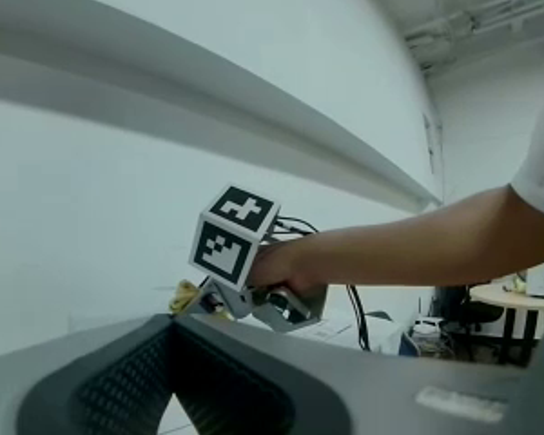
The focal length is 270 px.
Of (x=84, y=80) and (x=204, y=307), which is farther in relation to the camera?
(x=84, y=80)

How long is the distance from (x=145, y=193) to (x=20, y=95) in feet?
1.08

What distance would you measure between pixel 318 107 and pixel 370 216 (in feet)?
2.67

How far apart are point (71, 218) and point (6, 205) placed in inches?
4.90

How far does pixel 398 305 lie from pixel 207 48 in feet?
6.28

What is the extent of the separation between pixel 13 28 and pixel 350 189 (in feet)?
4.32

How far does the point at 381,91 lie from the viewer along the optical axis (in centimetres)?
129.6

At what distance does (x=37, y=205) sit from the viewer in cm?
36.1

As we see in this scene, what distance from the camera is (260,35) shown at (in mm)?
606

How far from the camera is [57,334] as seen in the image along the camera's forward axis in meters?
0.38

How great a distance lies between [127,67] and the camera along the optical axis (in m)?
0.50

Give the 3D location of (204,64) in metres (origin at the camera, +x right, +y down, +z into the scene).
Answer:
(-0.129, -0.337, 0.536)

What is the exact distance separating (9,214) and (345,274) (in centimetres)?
51.3

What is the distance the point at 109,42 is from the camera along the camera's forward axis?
0.41 m

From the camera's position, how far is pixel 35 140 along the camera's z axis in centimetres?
35.3

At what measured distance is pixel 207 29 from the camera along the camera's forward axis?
18.77 inches

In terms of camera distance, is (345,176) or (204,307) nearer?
(204,307)

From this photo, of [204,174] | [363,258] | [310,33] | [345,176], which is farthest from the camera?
[345,176]

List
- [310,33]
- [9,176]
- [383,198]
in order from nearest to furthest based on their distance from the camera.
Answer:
[9,176], [310,33], [383,198]

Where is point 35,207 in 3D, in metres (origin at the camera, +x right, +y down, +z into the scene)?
(-0.407, -0.008, 0.359)

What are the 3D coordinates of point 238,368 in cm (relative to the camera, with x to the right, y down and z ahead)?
(-0.8, 4.6, 8.0)

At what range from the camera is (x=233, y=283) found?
27.0 cm

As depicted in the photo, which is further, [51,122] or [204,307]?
[51,122]
